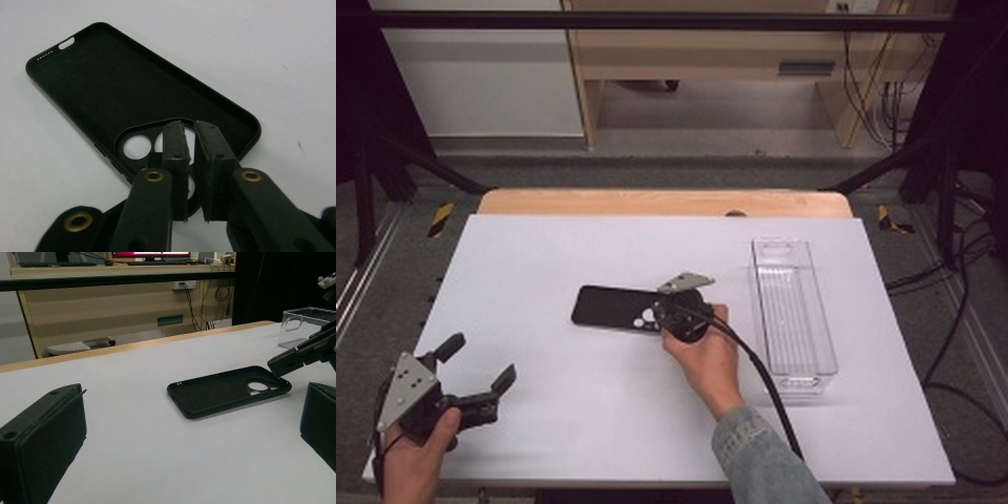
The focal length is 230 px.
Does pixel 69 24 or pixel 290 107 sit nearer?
pixel 290 107

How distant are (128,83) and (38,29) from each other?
0.118 m

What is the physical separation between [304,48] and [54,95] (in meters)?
0.198

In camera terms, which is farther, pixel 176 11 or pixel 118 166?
pixel 176 11

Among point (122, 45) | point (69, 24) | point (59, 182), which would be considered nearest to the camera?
point (59, 182)

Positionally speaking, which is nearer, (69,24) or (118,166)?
(118,166)

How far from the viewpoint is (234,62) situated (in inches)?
6.98

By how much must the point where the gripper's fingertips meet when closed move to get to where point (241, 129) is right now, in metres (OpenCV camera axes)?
(0.037, -0.004, 0.031)

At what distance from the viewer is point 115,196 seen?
0.412ft

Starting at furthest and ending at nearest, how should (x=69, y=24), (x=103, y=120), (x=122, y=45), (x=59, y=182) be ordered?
(x=69, y=24) → (x=122, y=45) → (x=103, y=120) → (x=59, y=182)

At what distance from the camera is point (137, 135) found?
145mm

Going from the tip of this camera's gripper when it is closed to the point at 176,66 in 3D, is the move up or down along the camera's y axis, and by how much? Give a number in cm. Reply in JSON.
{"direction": "up", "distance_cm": 5.0}

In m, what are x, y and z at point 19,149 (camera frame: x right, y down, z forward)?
(-0.094, 0.015, 0.143)

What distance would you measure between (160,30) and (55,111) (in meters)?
0.113

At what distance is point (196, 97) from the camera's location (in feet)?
0.520

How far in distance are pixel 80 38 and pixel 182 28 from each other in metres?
0.089

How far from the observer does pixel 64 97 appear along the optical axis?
16.4 centimetres

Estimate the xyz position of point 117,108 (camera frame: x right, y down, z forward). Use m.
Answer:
(-0.035, -0.012, 0.156)

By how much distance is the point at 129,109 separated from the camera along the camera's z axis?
15.5 centimetres

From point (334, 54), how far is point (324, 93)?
0.045 m

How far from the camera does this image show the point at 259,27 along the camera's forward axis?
20.0 centimetres

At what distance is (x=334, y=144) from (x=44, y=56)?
21.8 centimetres

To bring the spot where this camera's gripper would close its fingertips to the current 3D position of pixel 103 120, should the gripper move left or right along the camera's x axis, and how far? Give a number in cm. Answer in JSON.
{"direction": "left", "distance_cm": 5.2}

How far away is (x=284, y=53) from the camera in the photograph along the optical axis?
0.593 ft

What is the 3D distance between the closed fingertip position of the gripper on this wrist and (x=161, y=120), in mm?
40

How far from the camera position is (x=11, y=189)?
5.10 inches

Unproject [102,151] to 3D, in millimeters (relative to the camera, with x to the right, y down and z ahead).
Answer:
(-40, 16, 138)
